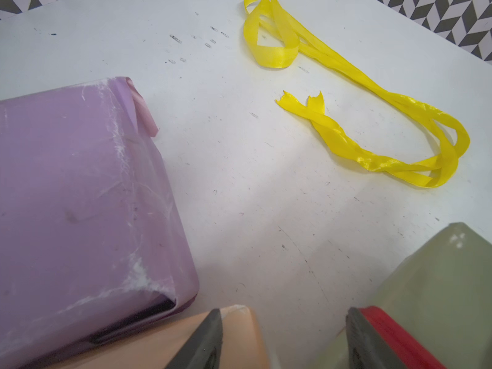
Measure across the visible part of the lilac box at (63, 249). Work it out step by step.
Real size ≈ 13.4 cm
Opposite edges: (31, 95), (85, 349)
Size in the image = √((85 − 31)² + (349 − 95)²) = 260 px
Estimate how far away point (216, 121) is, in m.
0.22
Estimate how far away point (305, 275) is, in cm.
16.7
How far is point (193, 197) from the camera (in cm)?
18.6
